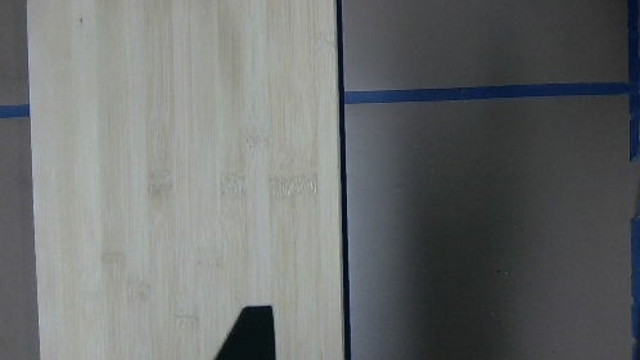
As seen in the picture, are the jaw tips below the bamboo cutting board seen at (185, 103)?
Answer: yep
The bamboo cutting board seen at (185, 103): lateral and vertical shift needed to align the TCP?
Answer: 18.8 centimeters left, 2.4 centimeters up
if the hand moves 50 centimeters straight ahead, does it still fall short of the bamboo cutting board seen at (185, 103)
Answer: nope
